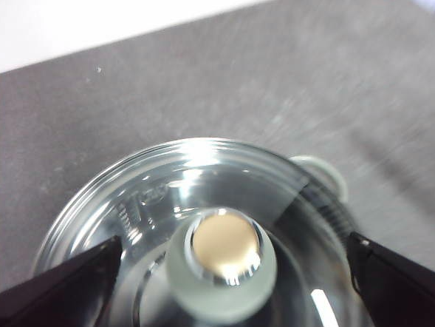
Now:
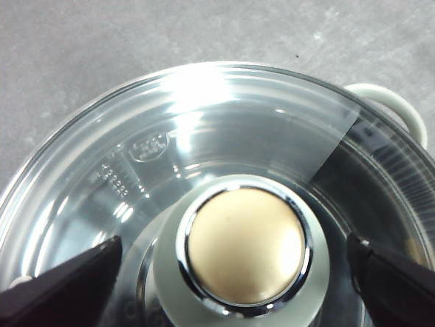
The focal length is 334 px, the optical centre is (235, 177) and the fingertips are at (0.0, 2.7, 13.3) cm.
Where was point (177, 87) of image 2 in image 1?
[177, 154]
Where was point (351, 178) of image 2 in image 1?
[305, 226]
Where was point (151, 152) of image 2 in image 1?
[153, 198]
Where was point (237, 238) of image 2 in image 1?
[222, 241]
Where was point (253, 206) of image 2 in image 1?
[231, 224]
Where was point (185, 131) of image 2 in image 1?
[180, 183]
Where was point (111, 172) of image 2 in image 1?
[124, 211]
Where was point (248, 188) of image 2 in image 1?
[228, 214]
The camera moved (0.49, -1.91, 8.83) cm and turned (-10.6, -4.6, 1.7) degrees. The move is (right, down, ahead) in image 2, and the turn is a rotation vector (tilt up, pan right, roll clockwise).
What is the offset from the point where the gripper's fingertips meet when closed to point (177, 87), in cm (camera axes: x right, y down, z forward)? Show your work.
Same point in image 1: (177, 154)
Lens distortion: small
With the camera's turn undone = (177, 154) rotated by (10.6, 4.6, -1.7) degrees = (201, 92)
Parallax in x = 201 - 177 = 24 px
Pixels from centre = 201 - 235 = -34 px
Depth = (focal length × move right - pixels from centre × move ahead) / parallax = (334 × 0.49 - (-34) × 8.83) / 24 = (163.66 - (-300.22)) / 24 = 463.88 / 24 = 19.3 cm
Right of the camera = (x - centre x) × depth / focal length = (177 - 235) × 19.3 / 334 = -3.4 cm
Down from the camera = (y - centre y) × depth / focal length = (87 - 177) × 19.3 / 334 = -5.2 cm
Offset = (right, down, depth) - fingertips = (-3.4, -5.2, 19.3) - (0.0, 2.7, 13.3) = (-3.4, -7.9, 6.0) cm
Between the fingers? no
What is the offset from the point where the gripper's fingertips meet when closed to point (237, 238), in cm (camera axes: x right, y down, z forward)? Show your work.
Same point in image 1: (222, 241)
Lens distortion: small
With the camera's turn undone = (222, 241) rotated by (10.6, 4.6, -1.7) degrees = (250, 178)
Parallax in y = 178 - 238 = -60 px
Pixels from centre = 178 - 177 = 1 px
Depth = (focal length × move down - pixels from centre × move ahead) / parallax = (334 × (-1.91) - 1 × 8.83) / (-60) = (-637.94 - 8.83) / (-60) = -646.77 / (-60) = 10.8 cm
Right of the camera = (x - centre x) × depth / focal length = (237 - 235) × 10.8 / 334 = 0.1 cm
Down from the camera = (y - centre y) × depth / focal length = (238 - 177) × 10.8 / 334 = 2.0 cm
Offset = (right, down, depth) - fingertips = (0.1, 2.0, 10.8) - (0.0, 2.7, 13.3) = (0.1, -0.7, -2.5) cm
Between the fingers? maybe
